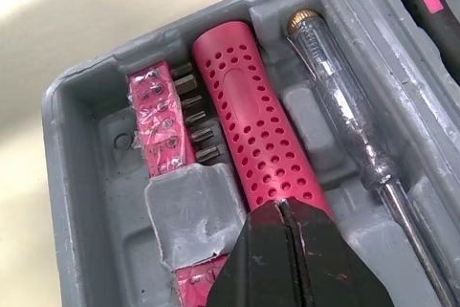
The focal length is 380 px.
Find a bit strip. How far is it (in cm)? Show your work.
Location: (164, 114)
Endpoints: (137, 125), (183, 113)
Size in the image = sqrt((183 - 137)^2 + (125 - 113)^2) = 48 px
Real size ≈ 1.7 cm
Depth = focal length * real size / size in the image = 380 * 1.7 / 48 = 13.5 cm
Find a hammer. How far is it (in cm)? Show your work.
Location: (249, 114)
Endpoints: (228, 142), (286, 116)
Size in the image = sqrt((286 - 228)^2 + (142 - 116)^2) = 64 px
Real size ≈ 2.1 cm
Depth = focal length * real size / size in the image = 380 * 2.1 / 64 = 12.5 cm
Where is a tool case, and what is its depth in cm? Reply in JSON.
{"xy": [76, 239], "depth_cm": 11.6}
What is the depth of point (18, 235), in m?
0.15
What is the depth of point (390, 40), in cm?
11.9
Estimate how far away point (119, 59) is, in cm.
14.1
